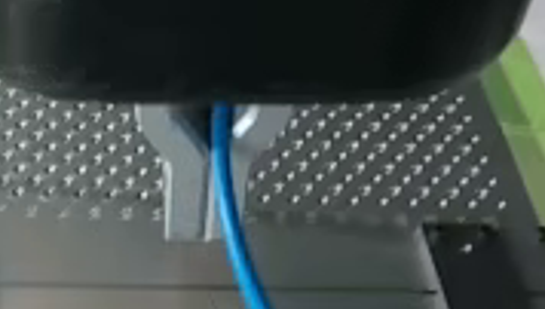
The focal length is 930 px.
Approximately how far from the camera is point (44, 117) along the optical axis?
62.5 centimetres

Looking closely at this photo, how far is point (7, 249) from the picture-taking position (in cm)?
54.6

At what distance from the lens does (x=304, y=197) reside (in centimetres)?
62.3

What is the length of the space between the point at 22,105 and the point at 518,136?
0.354 metres

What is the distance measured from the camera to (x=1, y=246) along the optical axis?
1.794 ft

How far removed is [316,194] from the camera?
62.6cm

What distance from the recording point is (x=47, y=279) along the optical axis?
53.7 centimetres

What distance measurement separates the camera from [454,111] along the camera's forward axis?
2.322ft

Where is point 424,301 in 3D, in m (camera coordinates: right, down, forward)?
(0.090, 0.089, 0.584)

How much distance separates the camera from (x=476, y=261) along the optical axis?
609 millimetres

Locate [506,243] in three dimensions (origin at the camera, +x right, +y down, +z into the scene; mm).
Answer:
(148, 57, 627)

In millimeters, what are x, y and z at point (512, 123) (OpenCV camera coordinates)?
(171, -22, 711)

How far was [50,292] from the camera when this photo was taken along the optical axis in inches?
20.96
